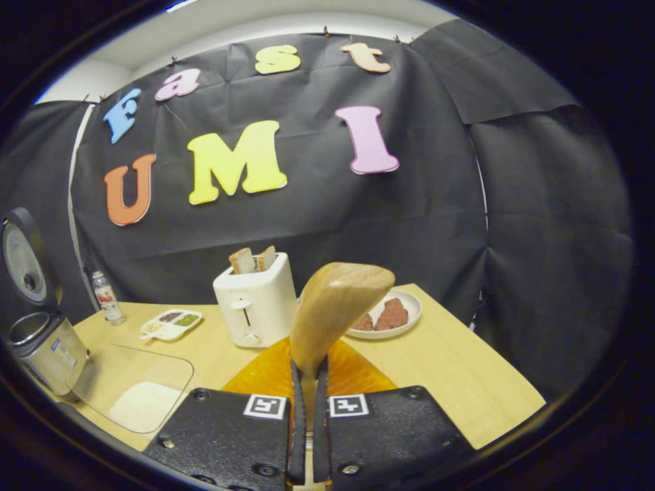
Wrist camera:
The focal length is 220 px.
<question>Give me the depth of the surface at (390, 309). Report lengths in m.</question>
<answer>0.454 m</answer>
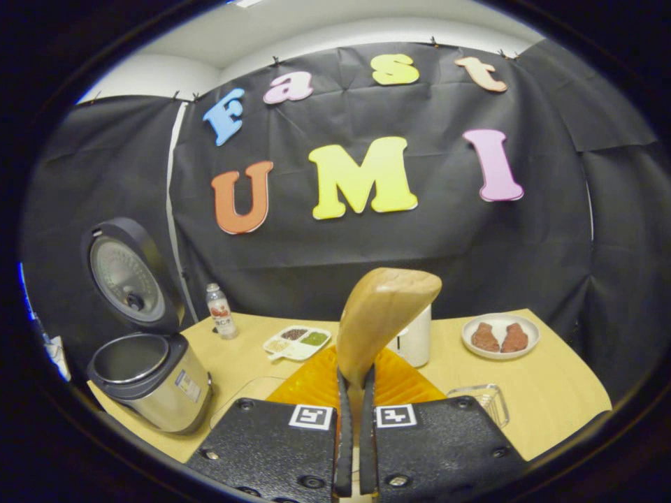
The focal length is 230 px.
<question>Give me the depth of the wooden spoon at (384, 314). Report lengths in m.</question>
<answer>0.084 m</answer>
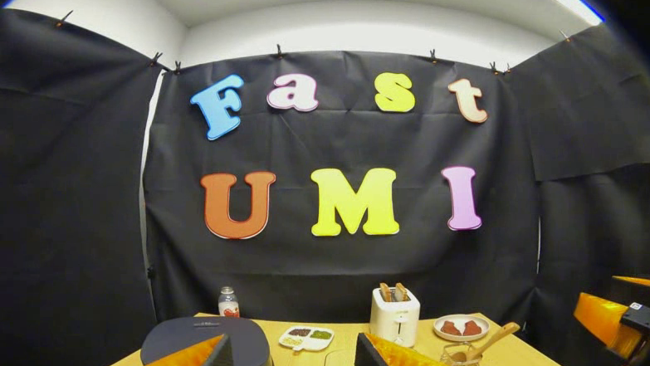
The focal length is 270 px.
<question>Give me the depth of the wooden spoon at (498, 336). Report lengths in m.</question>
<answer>0.351 m</answer>
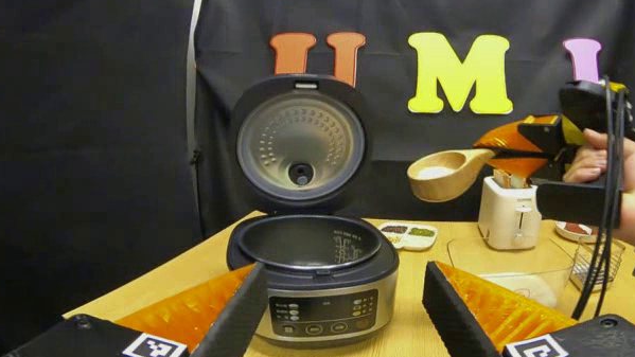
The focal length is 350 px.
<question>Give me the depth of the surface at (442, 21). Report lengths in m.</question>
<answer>0.928 m</answer>
